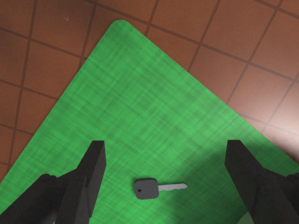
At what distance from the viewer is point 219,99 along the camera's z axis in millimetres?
216

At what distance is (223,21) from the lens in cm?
19.1

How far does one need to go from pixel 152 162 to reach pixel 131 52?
113 mm

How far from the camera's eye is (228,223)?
27.4cm

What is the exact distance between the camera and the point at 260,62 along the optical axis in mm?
204

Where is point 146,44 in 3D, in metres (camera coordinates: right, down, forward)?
(-0.002, -0.056, 0.198)

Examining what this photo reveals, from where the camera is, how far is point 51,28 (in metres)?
0.19

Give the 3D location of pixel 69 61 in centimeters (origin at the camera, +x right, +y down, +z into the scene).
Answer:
(-6.9, -4.4, 20.5)

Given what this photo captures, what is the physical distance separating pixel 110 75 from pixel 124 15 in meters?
0.05

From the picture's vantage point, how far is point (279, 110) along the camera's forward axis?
221mm

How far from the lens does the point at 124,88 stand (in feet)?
0.70

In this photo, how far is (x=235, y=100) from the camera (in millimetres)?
217

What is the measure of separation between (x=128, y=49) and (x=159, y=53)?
1.05 inches

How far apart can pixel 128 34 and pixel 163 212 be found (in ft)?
0.64

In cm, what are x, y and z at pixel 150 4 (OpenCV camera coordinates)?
(0.0, -8.5, 18.7)

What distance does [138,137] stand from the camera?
0.23m
